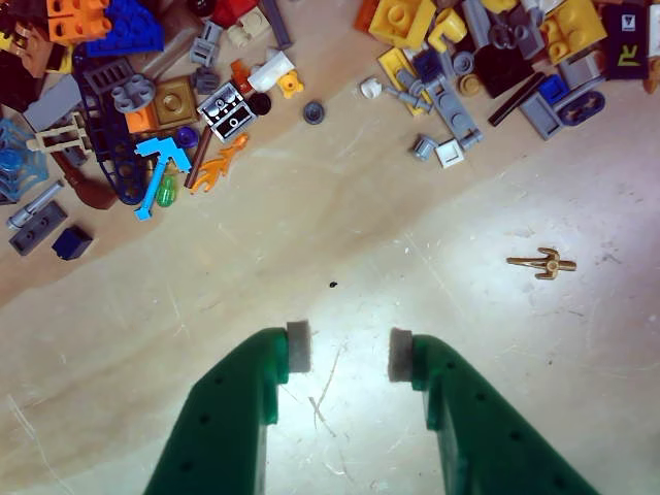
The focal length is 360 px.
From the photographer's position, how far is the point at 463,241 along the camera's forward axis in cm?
16.0

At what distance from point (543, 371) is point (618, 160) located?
0.310 feet

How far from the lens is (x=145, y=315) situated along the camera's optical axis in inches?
7.52

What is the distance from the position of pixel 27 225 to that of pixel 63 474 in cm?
15.4

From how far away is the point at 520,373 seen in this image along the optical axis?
0.533ft

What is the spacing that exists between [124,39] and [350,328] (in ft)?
0.52

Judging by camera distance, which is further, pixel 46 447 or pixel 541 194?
pixel 46 447

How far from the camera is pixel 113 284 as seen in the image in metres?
0.19

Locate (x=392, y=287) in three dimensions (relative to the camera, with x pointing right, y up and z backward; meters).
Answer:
(0.030, -0.016, -0.169)

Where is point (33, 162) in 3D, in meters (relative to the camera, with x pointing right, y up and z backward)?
(-0.146, 0.045, -0.176)

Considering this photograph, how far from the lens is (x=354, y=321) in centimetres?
17.4

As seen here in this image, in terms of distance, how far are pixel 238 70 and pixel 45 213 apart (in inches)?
4.75

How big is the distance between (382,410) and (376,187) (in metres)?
0.11

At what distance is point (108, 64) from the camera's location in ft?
0.50

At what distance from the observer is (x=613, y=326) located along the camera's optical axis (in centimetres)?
15.1

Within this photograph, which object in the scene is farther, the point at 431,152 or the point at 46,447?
the point at 46,447

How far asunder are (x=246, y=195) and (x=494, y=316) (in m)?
0.13

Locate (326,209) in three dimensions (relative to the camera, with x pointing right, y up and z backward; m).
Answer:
(-0.001, 0.020, -0.170)

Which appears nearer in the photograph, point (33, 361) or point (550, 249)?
point (550, 249)

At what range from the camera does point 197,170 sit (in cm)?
17.2

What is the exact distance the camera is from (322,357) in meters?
0.18
